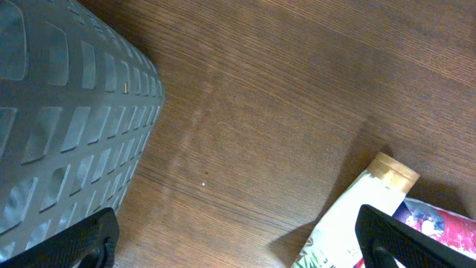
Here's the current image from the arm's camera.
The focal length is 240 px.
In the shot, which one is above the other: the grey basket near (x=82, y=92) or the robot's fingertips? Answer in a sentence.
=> The grey basket near (x=82, y=92) appears above the robot's fingertips in the shot.
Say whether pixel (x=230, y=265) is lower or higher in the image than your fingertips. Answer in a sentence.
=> Pixel (x=230, y=265) is lower in the image.
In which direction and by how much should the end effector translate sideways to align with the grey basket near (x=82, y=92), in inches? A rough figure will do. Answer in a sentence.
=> The side-to-side move that centers the gripper on the grey basket near (x=82, y=92) is 3 inches left.
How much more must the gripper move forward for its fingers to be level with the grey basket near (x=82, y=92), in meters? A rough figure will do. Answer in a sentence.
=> Measured along the approach axis, the fingertips are short of the grey basket near (x=82, y=92) by 0.05 meters.
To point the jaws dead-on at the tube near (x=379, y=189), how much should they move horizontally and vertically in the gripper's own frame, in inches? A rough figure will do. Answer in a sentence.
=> The sideways and vertical offset from the gripper's axis to the tube near (x=379, y=189) is 6 inches right and 4 inches down.
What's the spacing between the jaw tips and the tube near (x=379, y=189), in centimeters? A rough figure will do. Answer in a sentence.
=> The distance separating the tube near (x=379, y=189) from the fingertips is 24 centimeters.
